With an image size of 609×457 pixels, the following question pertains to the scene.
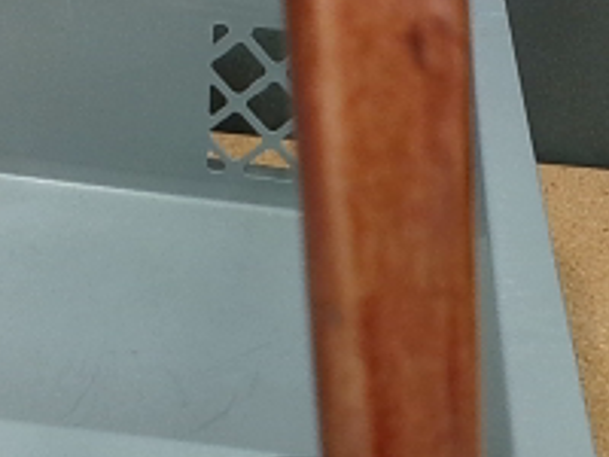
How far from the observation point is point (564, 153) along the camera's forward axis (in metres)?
0.615

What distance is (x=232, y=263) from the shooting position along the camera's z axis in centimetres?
41.2

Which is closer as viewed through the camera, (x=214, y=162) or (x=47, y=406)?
(x=47, y=406)

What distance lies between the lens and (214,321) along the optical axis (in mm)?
378

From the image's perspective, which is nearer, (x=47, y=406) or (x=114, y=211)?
(x=47, y=406)

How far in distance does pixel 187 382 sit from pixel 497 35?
0.174 metres

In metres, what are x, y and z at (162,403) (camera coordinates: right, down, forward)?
(-0.051, 0.063, 0.337)

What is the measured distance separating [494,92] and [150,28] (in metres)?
0.176

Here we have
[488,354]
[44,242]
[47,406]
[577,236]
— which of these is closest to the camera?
[488,354]

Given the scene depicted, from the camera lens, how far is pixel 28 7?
415 millimetres

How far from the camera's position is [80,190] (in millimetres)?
453

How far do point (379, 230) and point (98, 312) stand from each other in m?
0.324

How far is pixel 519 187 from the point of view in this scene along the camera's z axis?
0.829ft

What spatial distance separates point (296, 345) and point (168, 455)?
20.5cm

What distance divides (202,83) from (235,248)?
3.02 inches

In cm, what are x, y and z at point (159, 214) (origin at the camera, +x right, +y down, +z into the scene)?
(-6.8, -0.6, 44.0)

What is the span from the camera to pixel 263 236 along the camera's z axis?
43.2cm

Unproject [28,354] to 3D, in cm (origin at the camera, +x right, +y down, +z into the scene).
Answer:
(-10.3, 4.7, 35.4)

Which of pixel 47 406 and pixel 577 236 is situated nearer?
pixel 47 406

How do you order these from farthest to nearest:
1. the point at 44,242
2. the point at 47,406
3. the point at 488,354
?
the point at 44,242 → the point at 47,406 → the point at 488,354

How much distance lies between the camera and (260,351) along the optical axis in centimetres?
36.5

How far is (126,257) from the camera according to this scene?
0.410 m

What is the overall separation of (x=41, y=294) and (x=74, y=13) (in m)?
0.125
